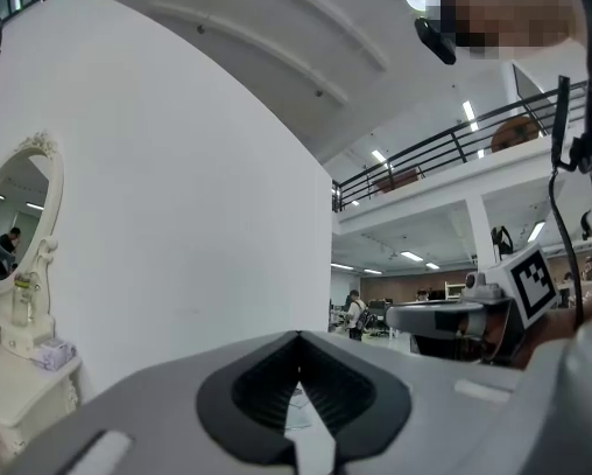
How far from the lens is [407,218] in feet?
8.310

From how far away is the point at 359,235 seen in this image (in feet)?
12.425

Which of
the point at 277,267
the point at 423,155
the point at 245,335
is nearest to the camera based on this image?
the point at 245,335

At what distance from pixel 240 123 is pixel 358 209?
2.627 m

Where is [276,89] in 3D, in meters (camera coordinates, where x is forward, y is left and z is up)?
(3.898, 0.509, 3.894)

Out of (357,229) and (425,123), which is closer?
(357,229)

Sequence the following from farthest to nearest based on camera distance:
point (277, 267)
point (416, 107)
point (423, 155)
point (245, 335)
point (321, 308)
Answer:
1. point (416, 107)
2. point (423, 155)
3. point (321, 308)
4. point (277, 267)
5. point (245, 335)

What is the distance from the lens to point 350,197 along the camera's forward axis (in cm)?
390.2

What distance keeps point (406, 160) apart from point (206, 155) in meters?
3.490

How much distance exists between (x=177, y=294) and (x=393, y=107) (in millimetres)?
4810

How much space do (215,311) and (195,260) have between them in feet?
0.751

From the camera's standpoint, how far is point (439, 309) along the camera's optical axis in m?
0.127

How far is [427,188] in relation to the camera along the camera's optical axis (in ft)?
7.130

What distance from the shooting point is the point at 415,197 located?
2366 mm

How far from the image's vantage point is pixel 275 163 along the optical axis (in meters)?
1.045

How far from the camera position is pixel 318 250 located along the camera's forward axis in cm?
109.4

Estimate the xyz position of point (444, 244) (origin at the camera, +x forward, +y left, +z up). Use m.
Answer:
(3.822, -3.914, -0.128)

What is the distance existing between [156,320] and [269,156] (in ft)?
3.343

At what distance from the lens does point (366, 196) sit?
11.817ft

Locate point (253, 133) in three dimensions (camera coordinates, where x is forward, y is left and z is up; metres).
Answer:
(0.995, 0.261, 0.641)

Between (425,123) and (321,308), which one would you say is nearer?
(321,308)

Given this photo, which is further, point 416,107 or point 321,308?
point 416,107

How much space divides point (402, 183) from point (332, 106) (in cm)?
316.7
